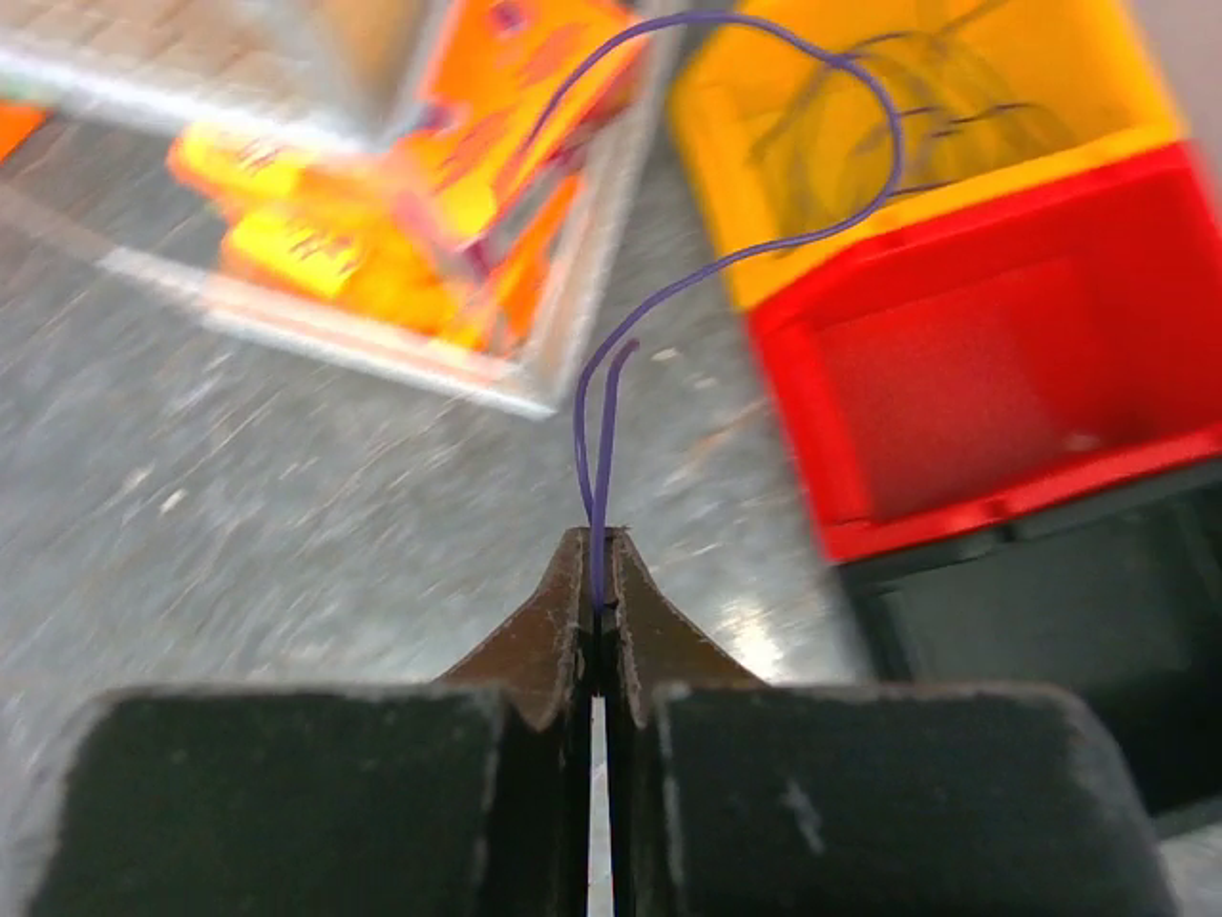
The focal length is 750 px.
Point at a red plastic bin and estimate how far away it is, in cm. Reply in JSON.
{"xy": [1007, 358], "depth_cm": 36.1}
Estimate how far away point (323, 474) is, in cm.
38.0
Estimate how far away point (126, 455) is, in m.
0.390
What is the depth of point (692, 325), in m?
0.377
